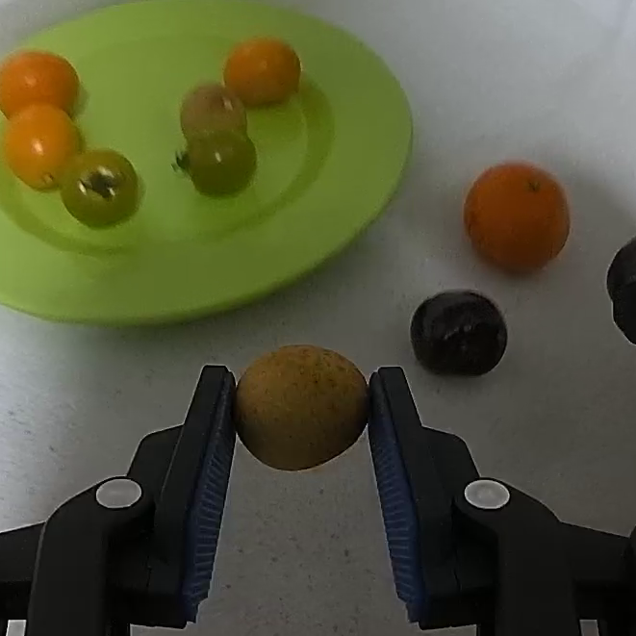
### Which side of the photo, bottom or top, should a crop start from so that the round brown fruit near <299, 412> disappears before the smooth orange near <513, 208>?
bottom

### If I crop a thin strip at a time from the right side, which of the smooth orange near <513, 208> or the round brown fruit near <299, 412> stays in the picture longer?
the round brown fruit

### If a tool must reach the smooth orange near <513, 208> from the side not facing the round brown fruit near <299, 412>, is that right or left, from the camera's view?
right

### Sweeping a ruler's edge top-to-bottom across the picture, which object does it meet first, the round brown fruit near <299, 412> or the smooth orange near <513, 208>?
the smooth orange

